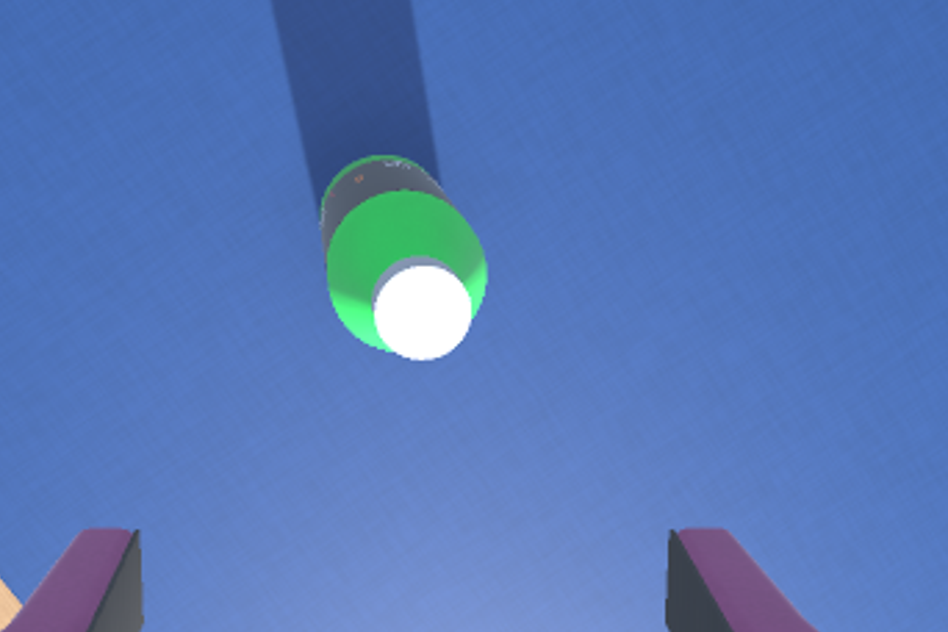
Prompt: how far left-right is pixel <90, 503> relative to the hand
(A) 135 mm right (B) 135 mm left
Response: (B) 135 mm left

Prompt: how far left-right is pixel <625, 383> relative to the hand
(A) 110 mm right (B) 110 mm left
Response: (A) 110 mm right

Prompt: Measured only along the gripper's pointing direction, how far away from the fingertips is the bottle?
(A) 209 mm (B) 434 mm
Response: (A) 209 mm

